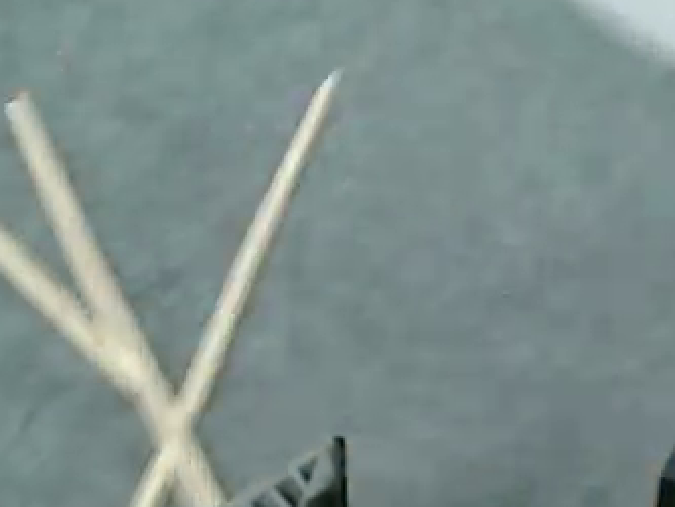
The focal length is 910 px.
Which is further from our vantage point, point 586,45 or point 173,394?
point 586,45

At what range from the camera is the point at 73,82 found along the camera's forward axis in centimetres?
31.4

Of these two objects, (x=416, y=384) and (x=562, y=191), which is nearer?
(x=416, y=384)

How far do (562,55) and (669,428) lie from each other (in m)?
0.17

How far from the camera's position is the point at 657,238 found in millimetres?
349

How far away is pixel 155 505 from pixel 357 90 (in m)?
0.17

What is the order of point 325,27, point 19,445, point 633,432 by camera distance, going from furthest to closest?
point 325,27, point 633,432, point 19,445

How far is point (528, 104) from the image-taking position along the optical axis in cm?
36.7

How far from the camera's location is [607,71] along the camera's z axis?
39.0cm

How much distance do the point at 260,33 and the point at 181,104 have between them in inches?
1.84

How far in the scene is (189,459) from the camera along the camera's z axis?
0.25 meters

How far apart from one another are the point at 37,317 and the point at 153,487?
2.36 inches

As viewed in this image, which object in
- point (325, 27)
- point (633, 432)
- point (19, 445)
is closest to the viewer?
point (19, 445)

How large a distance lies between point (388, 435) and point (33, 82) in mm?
160

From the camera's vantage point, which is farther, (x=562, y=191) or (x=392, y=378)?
(x=562, y=191)

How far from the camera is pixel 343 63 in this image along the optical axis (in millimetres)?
350

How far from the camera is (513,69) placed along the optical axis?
37.4 cm

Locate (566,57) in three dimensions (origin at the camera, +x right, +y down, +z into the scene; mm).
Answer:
(97, -83, 387)

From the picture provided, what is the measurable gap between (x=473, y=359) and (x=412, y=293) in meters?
0.03

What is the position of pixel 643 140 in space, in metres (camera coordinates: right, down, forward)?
(0.127, -0.047, 0.374)

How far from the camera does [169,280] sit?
285mm

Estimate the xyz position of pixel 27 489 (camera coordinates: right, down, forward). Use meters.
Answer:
(-0.080, 0.061, 0.243)

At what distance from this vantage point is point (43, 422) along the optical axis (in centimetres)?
25.3
